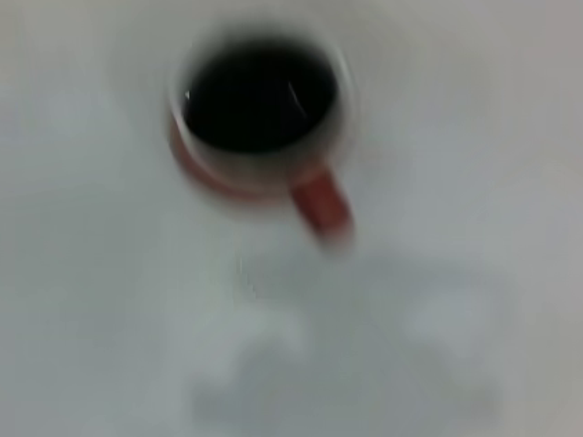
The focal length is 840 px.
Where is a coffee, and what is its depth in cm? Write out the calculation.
Location: (264, 93)
Edge pixels: (189, 131), (327, 61)
Size in pixels = √((327 − 189)² + (131 − 61)²) = 155 px
Real size ≈ 7.8 cm
Depth = focal length × real size / size in pixels = 840 × 7.8 / 155 = 42.3 cm
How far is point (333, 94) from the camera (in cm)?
40.7
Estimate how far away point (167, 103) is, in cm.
47.5
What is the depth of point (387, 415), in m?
0.469
